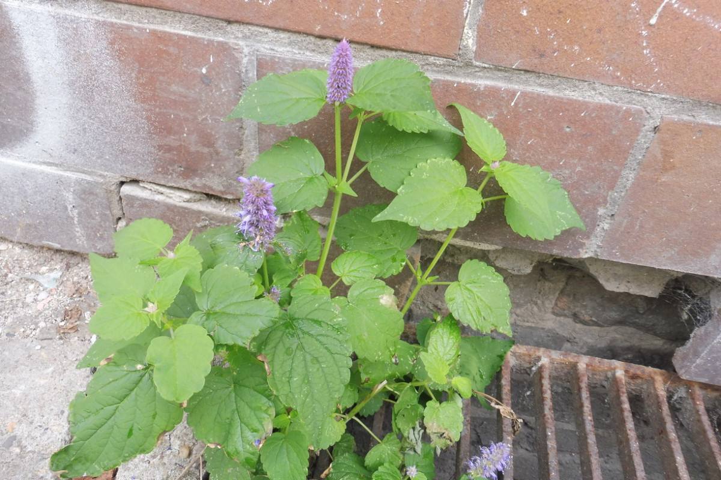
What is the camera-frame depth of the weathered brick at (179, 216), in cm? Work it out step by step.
Opposite edges: (120, 197), (236, 222)
Physical size parallel to the image plane: about 8.8 cm
Size in pixels = sqrt((236 - 120)^2 + (222 - 197)^2) = 119 px
Focal length: about 870 px
Distance = focal length * physical size / size in pixels = 870 * 8.8 / 119 = 64.3 cm
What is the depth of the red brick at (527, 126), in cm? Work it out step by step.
Opposite edges: (257, 128), (617, 182)
Physical size parallel to the image plane: about 23.6 cm
Size in pixels = sqrt((617 - 257)^2 + (182 - 128)^2) = 364 px
Distance = focal length * physical size / size in pixels = 870 * 23.6 / 364 = 56.4 cm
